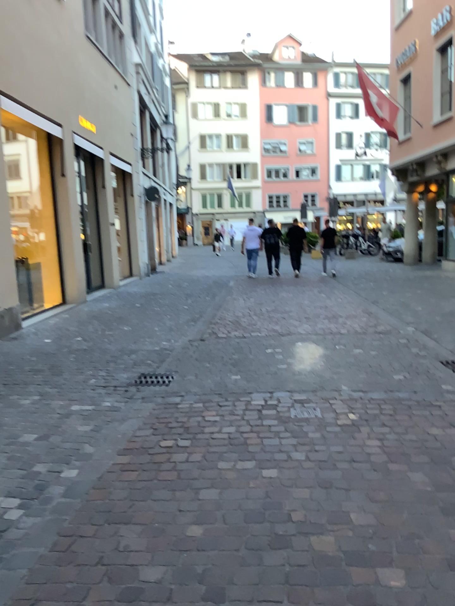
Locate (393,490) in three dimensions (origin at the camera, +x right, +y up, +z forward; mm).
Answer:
(838, -974, 2521)

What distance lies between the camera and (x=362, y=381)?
4410 mm

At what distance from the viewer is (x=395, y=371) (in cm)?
464

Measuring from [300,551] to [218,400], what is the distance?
6.98 ft

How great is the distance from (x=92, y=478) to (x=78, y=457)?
1.11 ft

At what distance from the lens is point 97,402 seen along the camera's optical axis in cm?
423

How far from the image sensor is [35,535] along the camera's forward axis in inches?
91.0

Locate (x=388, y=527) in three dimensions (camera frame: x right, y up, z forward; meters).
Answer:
(0.71, -1.02, 2.20)

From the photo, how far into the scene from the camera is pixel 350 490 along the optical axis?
254 centimetres

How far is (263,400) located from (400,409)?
105 centimetres

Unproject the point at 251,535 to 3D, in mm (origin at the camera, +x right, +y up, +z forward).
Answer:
(108, -1049, 2203)

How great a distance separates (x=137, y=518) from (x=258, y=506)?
0.58 meters

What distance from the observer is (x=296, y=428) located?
3391 mm

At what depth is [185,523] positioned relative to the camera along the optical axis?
91.6 inches

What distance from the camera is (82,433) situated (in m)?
3.55

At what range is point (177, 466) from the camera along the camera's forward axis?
292cm
